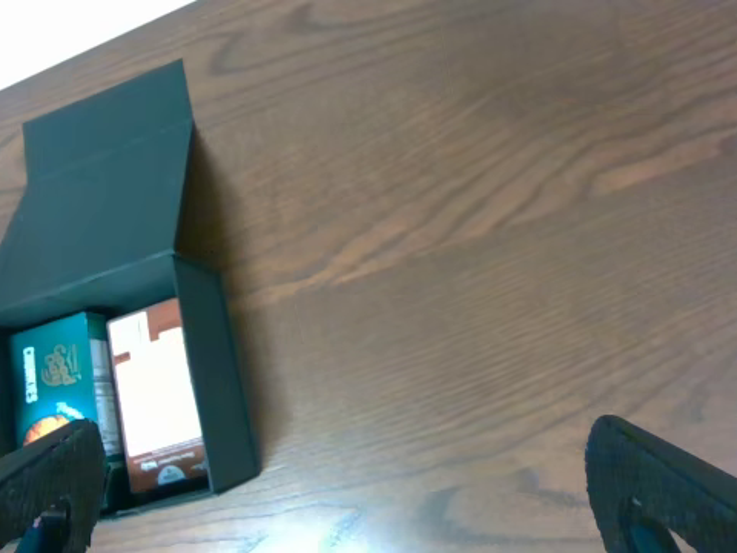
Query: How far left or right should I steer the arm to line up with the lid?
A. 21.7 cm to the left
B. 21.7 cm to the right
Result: A
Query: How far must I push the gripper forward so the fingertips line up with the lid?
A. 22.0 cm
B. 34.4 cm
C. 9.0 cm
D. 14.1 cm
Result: B
